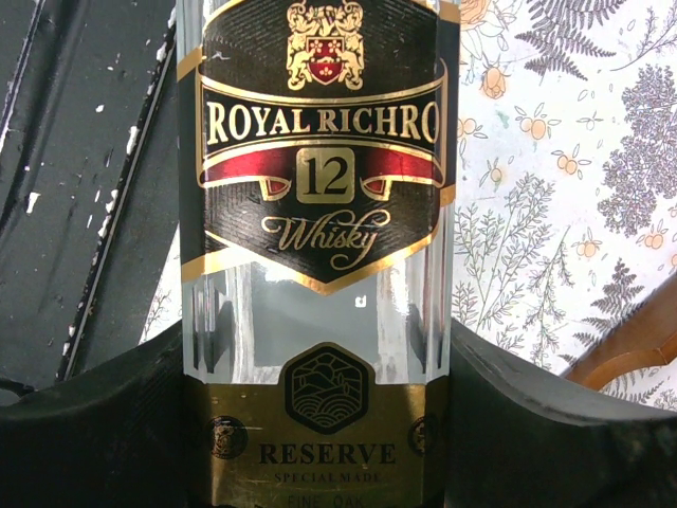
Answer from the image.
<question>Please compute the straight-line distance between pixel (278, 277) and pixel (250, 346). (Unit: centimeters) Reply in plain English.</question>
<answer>Estimated: 1.6 cm.</answer>
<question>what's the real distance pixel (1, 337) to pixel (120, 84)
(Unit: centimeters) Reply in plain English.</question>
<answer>It's about 14.7 cm.</answer>
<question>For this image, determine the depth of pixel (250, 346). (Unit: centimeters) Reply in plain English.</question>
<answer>Estimated at 9.4 cm.</answer>
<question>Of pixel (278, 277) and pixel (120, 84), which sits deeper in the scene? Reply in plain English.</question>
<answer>Pixel (120, 84) is further.</answer>
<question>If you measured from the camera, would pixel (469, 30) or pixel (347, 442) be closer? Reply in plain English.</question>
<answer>It looks like pixel (347, 442) is nearer.</answer>
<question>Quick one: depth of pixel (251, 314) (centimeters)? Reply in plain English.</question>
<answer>Close to 9.5 cm.</answer>
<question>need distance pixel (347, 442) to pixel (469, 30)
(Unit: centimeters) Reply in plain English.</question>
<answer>Roughly 27.3 cm in a straight line.</answer>
